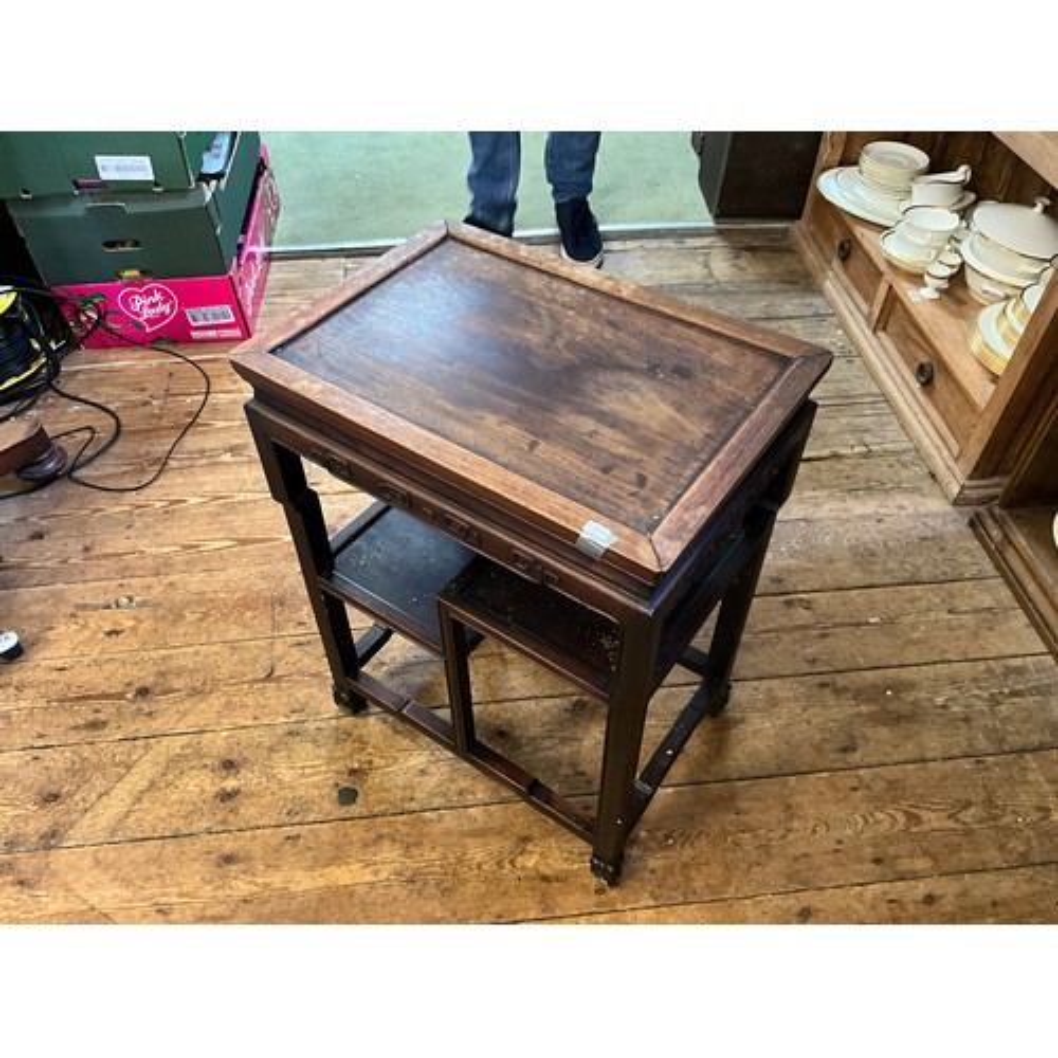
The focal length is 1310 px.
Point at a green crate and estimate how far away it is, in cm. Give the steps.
Pixel: (140, 227)
Edges: (28, 250), (248, 206)
Apparent span = sqrt((248 - 28)**2 + (250 - 206)**2) = 224 px
Actual span ~ 40.9 cm
Distance = focal length * actual span / apparent span = 1310 * 40.9 / 224 = 239.2 cm
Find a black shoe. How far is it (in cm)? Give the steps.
Pixel: (578, 233)
Edges: (568, 202), (593, 267)
Apparent span = sqrt((593 - 568)**2 + (267 - 202)**2) = 70 px
Actual span ~ 14.5 cm
Distance = focal length * actual span / apparent span = 1310 * 14.5 / 70 = 271.4 cm
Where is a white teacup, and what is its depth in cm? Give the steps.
Pixel: (929, 225)
Edges: (898, 225), (957, 227)
Apparent span = sqrt((957 - 898)**2 + (227 - 225)**2) = 59 px
Actual span ~ 10.6 cm
Distance = focal length * actual span / apparent span = 1310 * 10.6 / 59 = 235.4 cm
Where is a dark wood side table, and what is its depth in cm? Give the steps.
Pixel: (532, 485)
Edges: (322, 301), (728, 657)
Apparent span = sqrt((728 - 322)**2 + (657 - 301)**2) = 540 px
Actual span ~ 66.3 cm
Distance = focal length * actual span / apparent span = 1310 * 66.3 / 540 = 160.8 cm
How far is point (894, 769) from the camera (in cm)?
190.2
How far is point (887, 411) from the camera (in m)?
2.394
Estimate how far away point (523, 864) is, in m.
1.820
